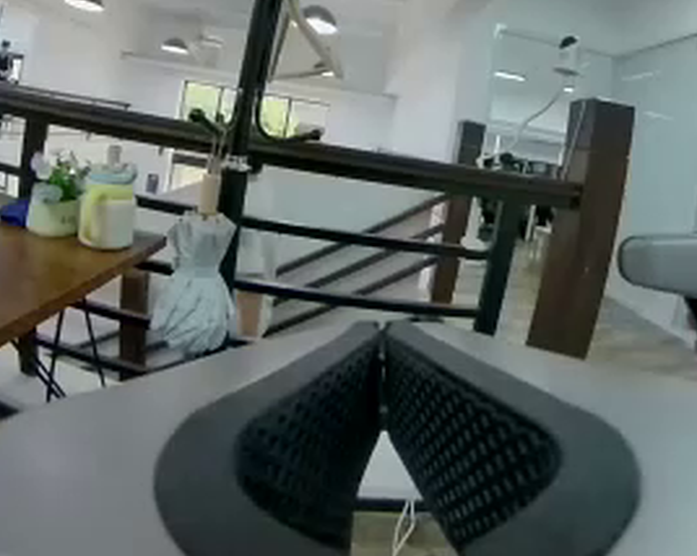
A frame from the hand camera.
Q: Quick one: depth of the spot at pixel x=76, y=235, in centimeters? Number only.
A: 81.4
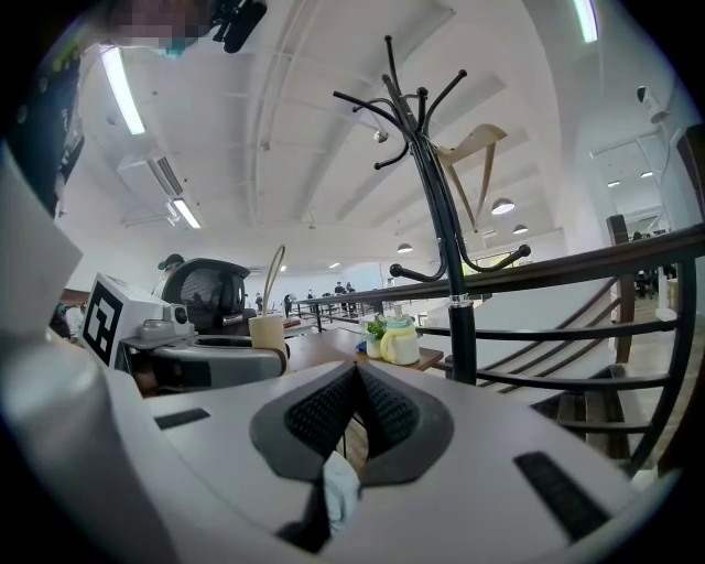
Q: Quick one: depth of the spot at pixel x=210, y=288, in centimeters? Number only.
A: 39.0
